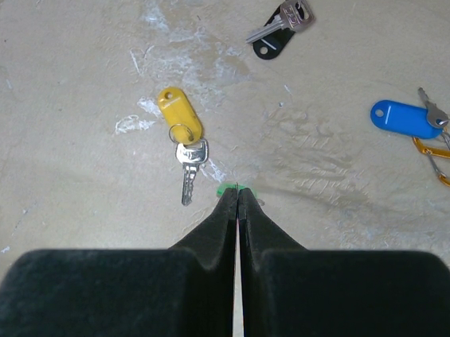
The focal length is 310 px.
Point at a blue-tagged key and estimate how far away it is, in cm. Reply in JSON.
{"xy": [395, 117], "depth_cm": 22.1}
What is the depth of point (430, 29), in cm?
22.4
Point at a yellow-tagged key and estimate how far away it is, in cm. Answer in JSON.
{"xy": [185, 129], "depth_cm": 23.8}
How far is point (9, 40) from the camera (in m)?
0.266
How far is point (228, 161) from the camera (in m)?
0.239
